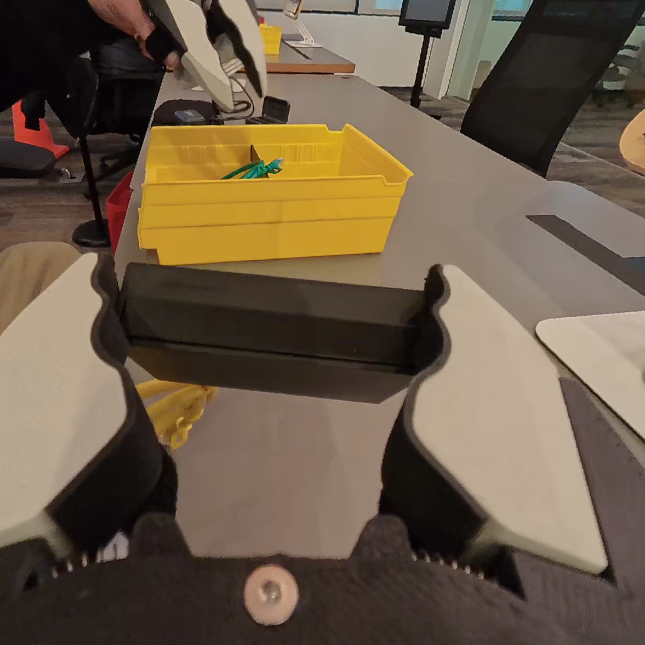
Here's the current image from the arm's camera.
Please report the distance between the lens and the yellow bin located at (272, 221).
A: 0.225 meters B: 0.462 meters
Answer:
B
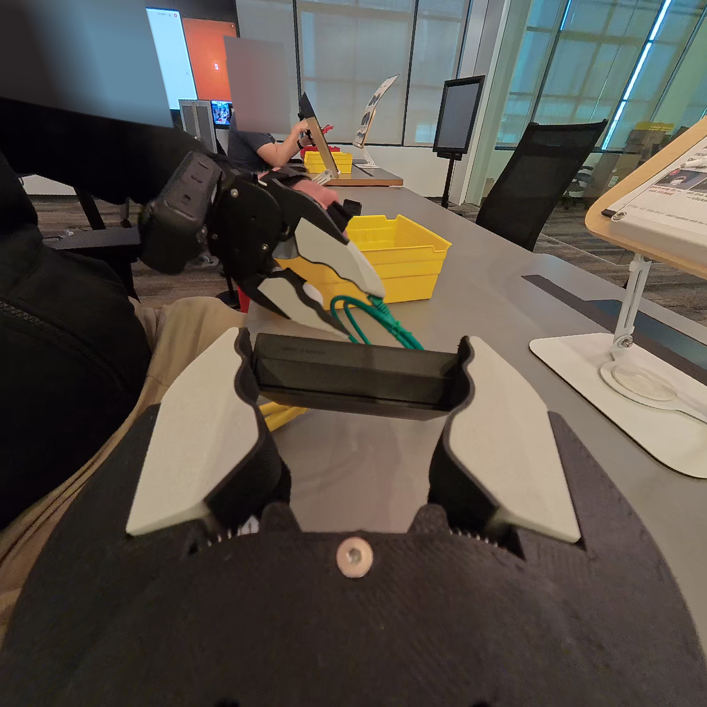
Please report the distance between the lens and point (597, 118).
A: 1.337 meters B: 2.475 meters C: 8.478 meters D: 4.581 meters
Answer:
D
